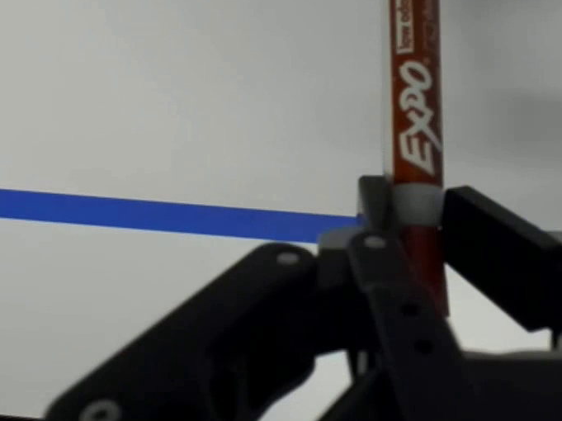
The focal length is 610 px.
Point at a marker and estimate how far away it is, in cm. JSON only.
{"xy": [411, 72], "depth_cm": 17.5}
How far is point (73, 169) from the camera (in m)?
0.336
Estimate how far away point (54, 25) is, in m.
0.279
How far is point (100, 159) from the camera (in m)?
0.329
